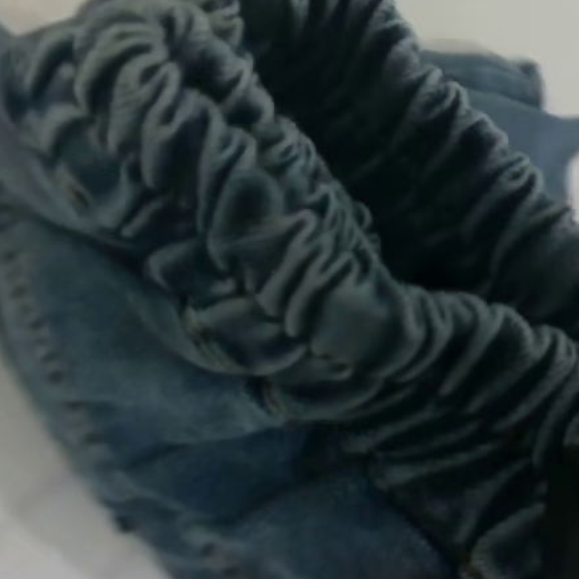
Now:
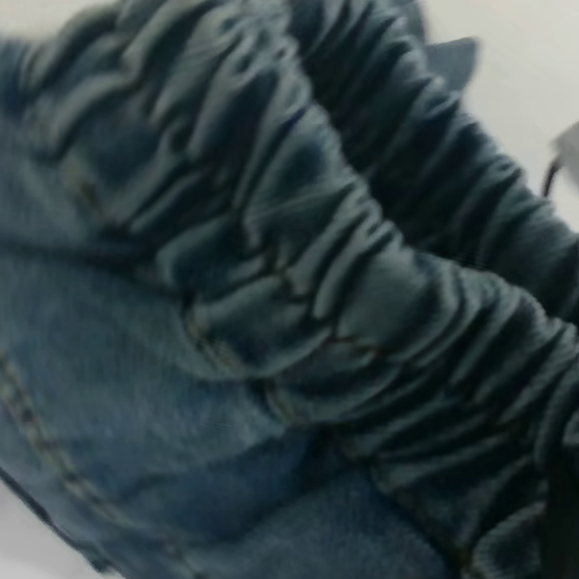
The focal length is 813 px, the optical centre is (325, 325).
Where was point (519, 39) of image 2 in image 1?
out of view
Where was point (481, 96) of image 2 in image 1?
out of view
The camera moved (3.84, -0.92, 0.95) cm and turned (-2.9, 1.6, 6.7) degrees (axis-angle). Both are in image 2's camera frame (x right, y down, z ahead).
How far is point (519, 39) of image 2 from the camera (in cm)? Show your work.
Match in image 1: out of view, so can't triangulate
Depth by eye ≈ 55.6 cm
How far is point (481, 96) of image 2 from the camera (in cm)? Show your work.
Match in image 1: out of view, so can't triangulate
Depth by eye ≈ 52.6 cm
